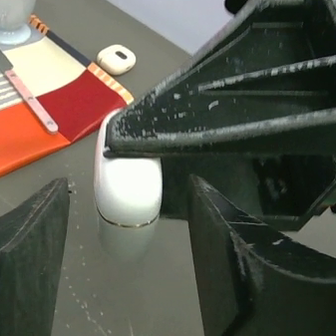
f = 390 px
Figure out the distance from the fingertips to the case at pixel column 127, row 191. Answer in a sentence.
The case at pixel column 127, row 191 is 2.8 centimeters away.
